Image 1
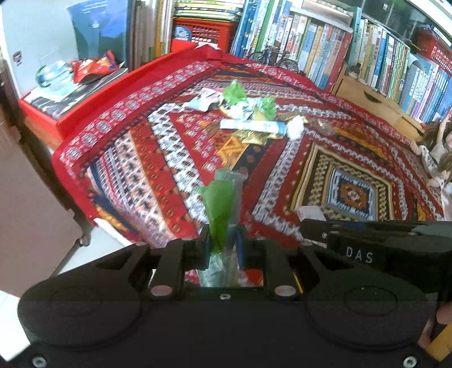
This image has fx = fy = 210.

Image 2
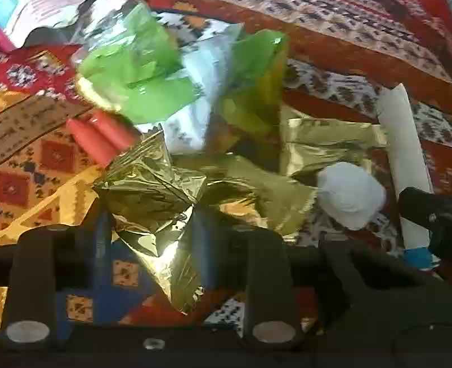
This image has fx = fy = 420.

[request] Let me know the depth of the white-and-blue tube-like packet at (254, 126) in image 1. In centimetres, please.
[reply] 36.8 cm or so.
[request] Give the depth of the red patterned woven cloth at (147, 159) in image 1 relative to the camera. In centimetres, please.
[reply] Roughly 32.4 cm from the viewpoint.
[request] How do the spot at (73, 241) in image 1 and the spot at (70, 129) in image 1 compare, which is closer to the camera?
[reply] The spot at (70, 129) in image 1 is closer to the camera.
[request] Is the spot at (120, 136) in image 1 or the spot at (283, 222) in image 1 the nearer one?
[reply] The spot at (283, 222) in image 1 is closer to the camera.
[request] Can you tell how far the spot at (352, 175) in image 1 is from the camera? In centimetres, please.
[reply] Maybe 37.1 cm.
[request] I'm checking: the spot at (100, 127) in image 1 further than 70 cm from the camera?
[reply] No
